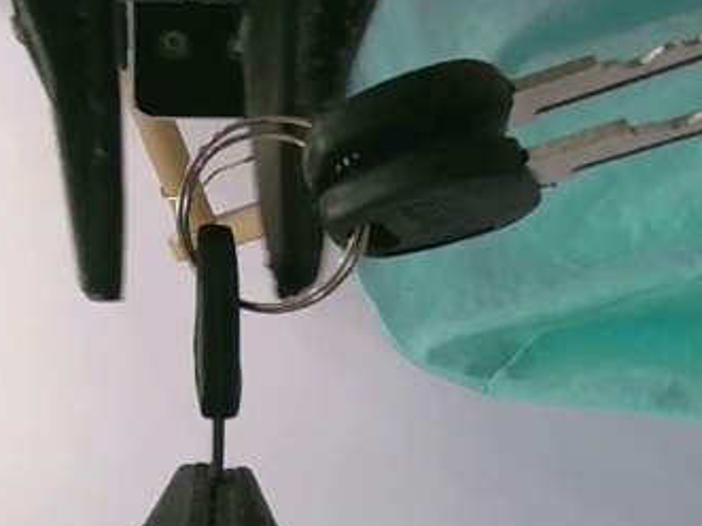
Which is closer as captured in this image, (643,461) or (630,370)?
(630,370)

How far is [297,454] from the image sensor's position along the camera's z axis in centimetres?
74.6

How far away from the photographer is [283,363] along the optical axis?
76.4cm

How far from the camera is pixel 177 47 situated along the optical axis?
25.3 centimetres

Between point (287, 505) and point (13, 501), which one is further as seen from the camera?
point (13, 501)

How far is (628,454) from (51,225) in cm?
54.0

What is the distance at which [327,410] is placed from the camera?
74.5 cm

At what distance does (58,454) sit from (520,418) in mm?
417

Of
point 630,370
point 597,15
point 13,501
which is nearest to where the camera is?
point 630,370

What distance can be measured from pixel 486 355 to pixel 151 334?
0.37 metres

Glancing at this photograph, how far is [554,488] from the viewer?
68.3 cm

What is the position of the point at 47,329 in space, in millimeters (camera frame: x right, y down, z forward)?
(-286, 63, 830)

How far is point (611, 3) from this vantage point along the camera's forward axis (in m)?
0.62

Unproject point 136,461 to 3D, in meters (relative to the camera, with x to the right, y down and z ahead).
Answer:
(-0.191, 0.176, 0.782)

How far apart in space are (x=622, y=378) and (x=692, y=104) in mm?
166

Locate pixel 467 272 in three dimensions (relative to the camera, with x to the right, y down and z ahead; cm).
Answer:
(6.6, 0.7, 55.1)

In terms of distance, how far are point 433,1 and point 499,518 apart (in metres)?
0.38

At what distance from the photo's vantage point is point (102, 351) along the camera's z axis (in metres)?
0.81

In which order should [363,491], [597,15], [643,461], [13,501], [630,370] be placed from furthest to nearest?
[13,501] > [363,491] > [643,461] > [597,15] > [630,370]

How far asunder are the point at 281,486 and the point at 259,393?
3.17 inches

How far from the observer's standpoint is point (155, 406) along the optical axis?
2.569 feet

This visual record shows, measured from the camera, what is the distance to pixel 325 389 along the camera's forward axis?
74.9 cm
